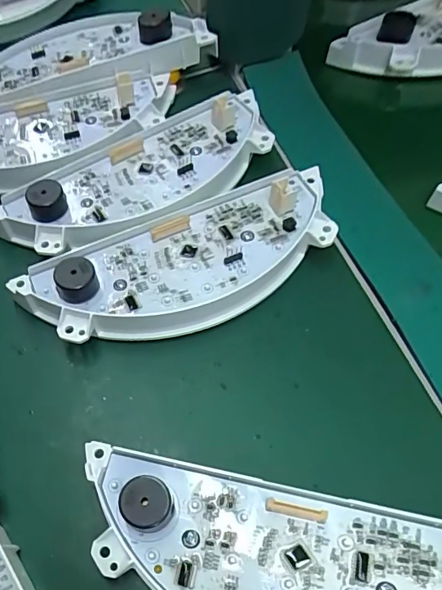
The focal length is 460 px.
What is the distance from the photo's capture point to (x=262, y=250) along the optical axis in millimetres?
258

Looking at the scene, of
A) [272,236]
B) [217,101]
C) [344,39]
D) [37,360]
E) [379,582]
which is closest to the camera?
[379,582]

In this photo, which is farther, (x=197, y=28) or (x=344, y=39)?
(x=344, y=39)

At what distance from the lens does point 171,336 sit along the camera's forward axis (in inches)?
9.36

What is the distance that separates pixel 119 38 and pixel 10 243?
17.7 cm

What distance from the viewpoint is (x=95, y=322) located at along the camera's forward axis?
22.4cm

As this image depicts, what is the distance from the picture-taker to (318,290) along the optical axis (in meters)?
0.27

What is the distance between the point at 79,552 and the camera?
6.78 inches

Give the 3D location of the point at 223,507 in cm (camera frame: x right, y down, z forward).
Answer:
(0.2, 8.6, 17.3)

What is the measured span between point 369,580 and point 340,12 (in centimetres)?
47.8

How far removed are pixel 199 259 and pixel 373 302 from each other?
10.1cm

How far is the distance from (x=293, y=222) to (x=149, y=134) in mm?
110

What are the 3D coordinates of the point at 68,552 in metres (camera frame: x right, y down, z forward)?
(-0.066, 0.112, 0.172)

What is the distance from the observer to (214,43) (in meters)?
0.35

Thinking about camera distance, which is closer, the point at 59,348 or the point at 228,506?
the point at 228,506

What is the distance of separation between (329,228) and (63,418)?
172mm

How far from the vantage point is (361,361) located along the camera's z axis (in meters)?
0.28

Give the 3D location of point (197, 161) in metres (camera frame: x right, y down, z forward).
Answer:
(-0.018, -0.073, 0.298)

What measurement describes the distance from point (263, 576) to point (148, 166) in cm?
23.0

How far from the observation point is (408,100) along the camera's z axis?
1.347 feet

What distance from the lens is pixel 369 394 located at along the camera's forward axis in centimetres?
27.1

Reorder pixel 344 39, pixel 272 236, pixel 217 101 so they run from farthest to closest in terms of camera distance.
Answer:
pixel 344 39, pixel 217 101, pixel 272 236

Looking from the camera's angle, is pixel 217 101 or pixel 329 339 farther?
pixel 217 101
